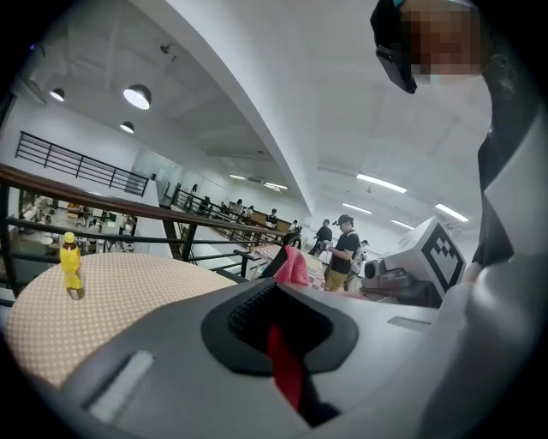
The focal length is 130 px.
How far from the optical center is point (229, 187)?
733.7 centimetres

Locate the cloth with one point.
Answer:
[293, 268]

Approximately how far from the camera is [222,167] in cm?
707.6

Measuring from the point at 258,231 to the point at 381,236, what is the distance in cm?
666.6

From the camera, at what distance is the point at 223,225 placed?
1332 mm

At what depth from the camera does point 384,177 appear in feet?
11.71

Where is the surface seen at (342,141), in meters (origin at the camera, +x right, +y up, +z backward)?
(1.932, 2.082, -3.047)

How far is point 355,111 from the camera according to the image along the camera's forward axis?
2.00 m

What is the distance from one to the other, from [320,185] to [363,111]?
4.18 meters

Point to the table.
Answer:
[112, 292]

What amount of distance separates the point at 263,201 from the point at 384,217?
6702 millimetres

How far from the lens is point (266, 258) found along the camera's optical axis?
1611 millimetres

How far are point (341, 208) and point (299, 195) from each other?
3762 mm

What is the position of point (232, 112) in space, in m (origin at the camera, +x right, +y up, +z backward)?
(-1.204, 3.055, -3.095)

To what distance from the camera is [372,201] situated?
17.087ft

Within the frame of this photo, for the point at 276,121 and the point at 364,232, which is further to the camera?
the point at 364,232

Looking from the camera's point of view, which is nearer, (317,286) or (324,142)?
(317,286)

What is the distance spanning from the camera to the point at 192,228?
40.54 inches

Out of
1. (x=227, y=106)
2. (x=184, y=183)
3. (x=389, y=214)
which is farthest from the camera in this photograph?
(x=184, y=183)
